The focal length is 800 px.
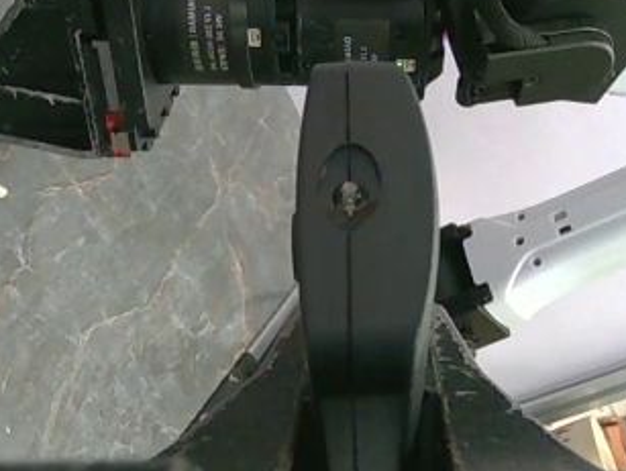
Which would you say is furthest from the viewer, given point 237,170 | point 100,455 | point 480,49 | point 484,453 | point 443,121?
point 443,121

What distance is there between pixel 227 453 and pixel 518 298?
17.21 inches

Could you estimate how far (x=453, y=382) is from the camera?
101 millimetres

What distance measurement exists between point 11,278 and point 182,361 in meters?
0.123

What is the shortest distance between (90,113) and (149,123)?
24 mm

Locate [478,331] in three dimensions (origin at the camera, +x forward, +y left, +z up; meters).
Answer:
(0.508, -0.106, -0.062)

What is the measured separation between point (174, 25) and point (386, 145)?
23.2 centimetres

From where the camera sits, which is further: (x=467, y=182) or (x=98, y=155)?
(x=467, y=182)

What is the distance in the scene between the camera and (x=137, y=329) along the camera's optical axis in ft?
1.402

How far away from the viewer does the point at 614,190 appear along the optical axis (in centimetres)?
48.2

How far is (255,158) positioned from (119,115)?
0.355 meters

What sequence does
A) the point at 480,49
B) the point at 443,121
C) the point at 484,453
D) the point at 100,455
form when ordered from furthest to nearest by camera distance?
the point at 443,121 > the point at 100,455 > the point at 480,49 > the point at 484,453

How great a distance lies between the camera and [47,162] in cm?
41.3

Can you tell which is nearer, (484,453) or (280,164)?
(484,453)

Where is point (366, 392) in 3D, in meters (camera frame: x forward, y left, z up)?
(0.081, -0.005, -0.016)

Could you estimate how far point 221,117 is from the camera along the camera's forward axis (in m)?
0.631

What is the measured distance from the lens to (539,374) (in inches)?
34.81

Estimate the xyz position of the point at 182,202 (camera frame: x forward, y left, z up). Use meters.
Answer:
(0.523, 0.083, 0.021)

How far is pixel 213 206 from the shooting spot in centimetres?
56.0

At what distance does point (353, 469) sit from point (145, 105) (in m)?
0.238

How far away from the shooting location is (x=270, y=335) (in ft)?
1.826

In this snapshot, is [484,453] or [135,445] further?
[135,445]

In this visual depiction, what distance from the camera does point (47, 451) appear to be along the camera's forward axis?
340mm
